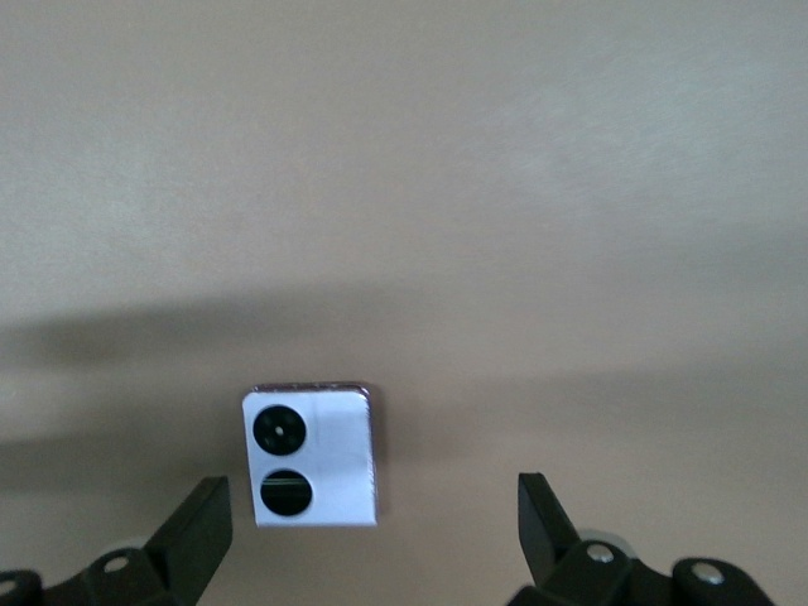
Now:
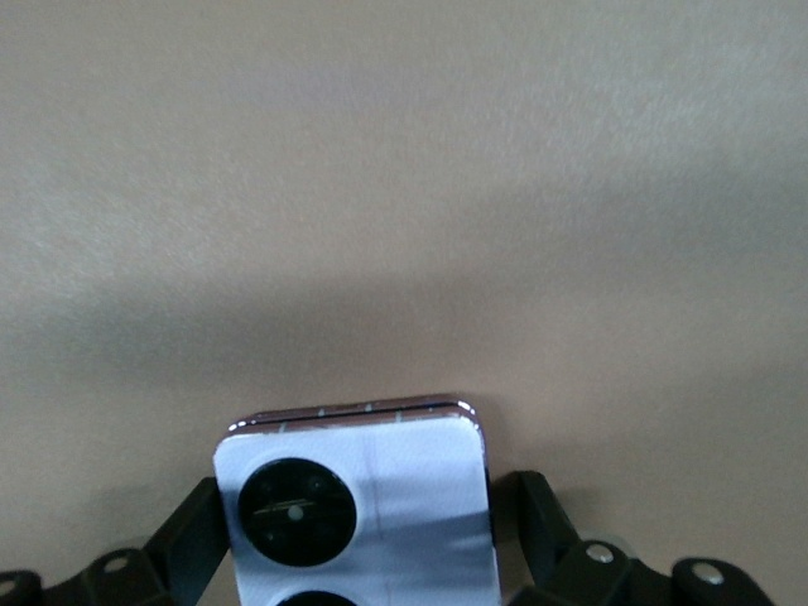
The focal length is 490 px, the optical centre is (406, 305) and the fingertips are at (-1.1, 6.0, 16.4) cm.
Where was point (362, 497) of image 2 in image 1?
[309, 425]
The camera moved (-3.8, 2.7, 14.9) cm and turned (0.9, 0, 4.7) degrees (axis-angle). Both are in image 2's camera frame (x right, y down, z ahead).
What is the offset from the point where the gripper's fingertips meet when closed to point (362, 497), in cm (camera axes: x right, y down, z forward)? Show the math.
Match in image 1: (309, 425)
Lens distortion: small
Without the rotation = (309, 425) rotated by (-0.9, 0, -4.7) degrees = (319, 441)
Parallax in y = 441 − 497 = -56 px
Pixels from centre = 441 − 305 = 136 px
Depth = (focal length × move down − pixels from centre × move ahead) / parallax = (490 × 2.7 − 136 × 14.9) / (-56) = (1323 − 2026.4) / (-56) = -703.4 / (-56) = 12.6 cm
Right of the camera = (x − centre x) × depth / focal length = (362 − 406) × 12.6 / 490 = -1.1 cm
Down from the camera = (y − centre y) × depth / focal length = (497 − 305) × 12.6 / 490 = 4.9 cm
Offset = (right, down, depth) − fingertips = (-1.1, 4.9, 12.6) − (-1.1, 6.0, 16.4) = (0.0, -1.1, -3.8) cm
Is that point where the fingertips would close? maybe
